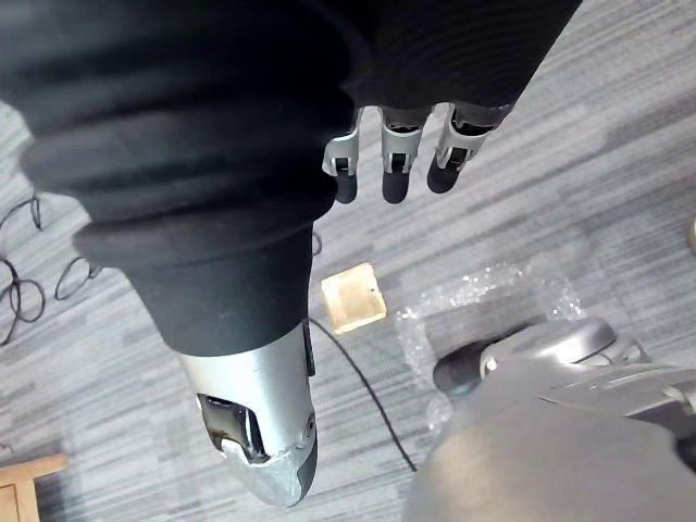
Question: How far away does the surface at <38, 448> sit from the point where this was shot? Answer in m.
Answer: Its depth is about 0.891 meters.

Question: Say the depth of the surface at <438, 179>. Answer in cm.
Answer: Looks like 17.8 centimeters.

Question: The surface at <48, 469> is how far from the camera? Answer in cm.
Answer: The camera is 81.4 centimeters from the surface at <48, 469>.

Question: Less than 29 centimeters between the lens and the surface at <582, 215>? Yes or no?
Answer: No

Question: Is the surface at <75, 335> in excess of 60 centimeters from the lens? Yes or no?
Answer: Yes

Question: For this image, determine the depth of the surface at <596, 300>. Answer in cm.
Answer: Roughly 50.6 centimeters.

